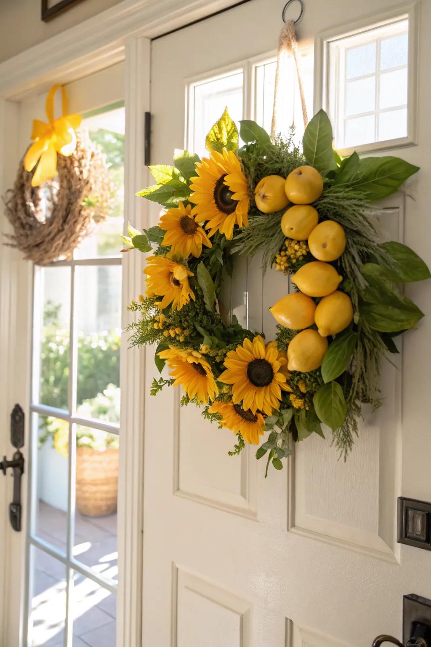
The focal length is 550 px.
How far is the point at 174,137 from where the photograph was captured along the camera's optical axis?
1.22m

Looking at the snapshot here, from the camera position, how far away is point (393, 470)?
0.91 meters

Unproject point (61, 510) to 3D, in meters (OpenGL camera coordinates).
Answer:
(-0.46, -0.56, -1.63)

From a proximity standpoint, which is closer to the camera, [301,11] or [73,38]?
[301,11]

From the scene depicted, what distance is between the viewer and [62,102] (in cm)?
152

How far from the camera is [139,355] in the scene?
127 centimetres

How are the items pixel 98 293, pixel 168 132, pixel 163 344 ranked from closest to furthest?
pixel 163 344 → pixel 168 132 → pixel 98 293

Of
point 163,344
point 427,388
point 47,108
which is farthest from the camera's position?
point 47,108

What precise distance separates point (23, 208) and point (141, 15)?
25.6 inches

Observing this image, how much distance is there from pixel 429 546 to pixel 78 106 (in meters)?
1.35

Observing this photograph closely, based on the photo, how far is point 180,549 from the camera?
1218mm

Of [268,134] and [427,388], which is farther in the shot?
[268,134]

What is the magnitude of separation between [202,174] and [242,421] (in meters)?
0.43

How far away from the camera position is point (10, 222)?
164 centimetres

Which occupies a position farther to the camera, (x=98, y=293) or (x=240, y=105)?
(x=98, y=293)

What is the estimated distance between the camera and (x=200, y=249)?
99cm

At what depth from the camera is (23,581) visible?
5.55ft

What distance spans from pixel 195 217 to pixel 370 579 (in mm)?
687

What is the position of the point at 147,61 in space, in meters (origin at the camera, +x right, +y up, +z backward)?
(-0.16, 0.61, -1.27)

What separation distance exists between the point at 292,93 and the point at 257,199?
0.30 meters

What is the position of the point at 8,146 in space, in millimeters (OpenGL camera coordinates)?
(-648, 553, -1706)

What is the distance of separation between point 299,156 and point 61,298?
960 millimetres

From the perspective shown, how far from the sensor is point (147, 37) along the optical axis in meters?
1.27
